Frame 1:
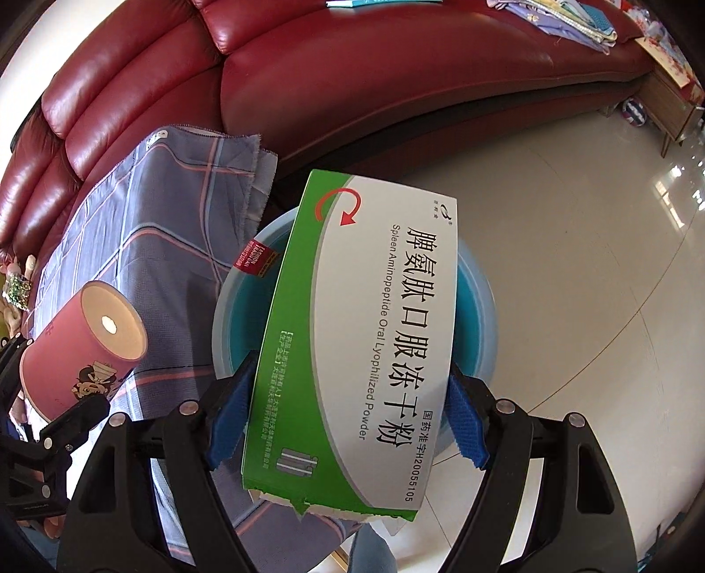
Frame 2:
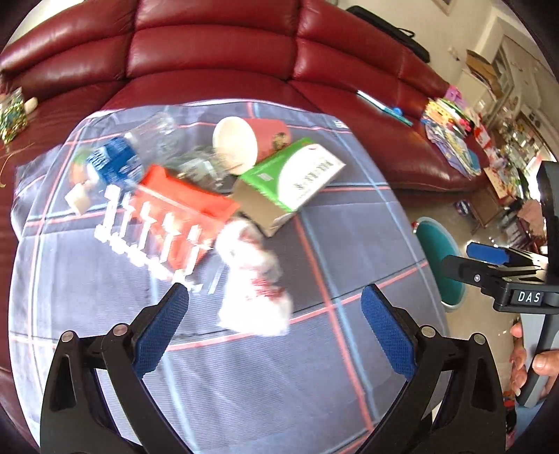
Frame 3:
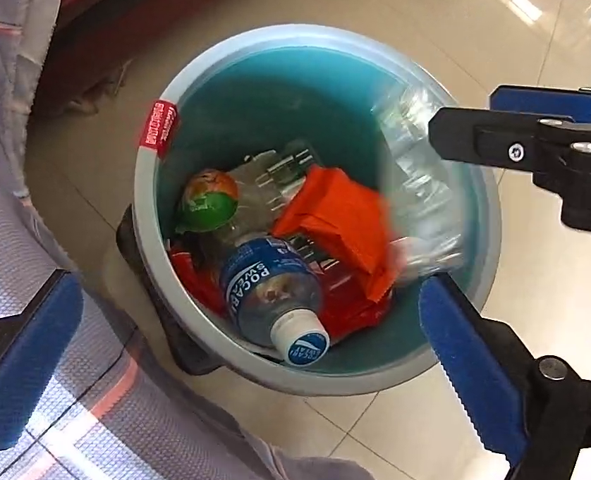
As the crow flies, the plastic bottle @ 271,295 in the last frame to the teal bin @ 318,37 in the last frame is 17.2 centimeters.
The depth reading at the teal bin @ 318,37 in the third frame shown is 26.9 centimeters.
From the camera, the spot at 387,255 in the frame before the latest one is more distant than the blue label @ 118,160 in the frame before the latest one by 9.6 centimeters.
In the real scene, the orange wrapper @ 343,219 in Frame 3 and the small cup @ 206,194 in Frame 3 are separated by 11.2 centimeters, point to point.
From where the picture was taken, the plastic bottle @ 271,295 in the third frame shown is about 27.2 centimeters away.
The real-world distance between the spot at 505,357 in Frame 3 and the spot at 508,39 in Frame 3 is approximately 124.8 centimeters.
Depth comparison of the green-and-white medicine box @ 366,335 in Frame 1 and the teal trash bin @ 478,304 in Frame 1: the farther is the teal trash bin.
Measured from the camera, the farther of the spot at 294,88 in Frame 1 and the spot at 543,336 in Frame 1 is the spot at 543,336 in Frame 1.
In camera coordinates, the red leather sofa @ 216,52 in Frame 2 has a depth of 60.8 centimeters.
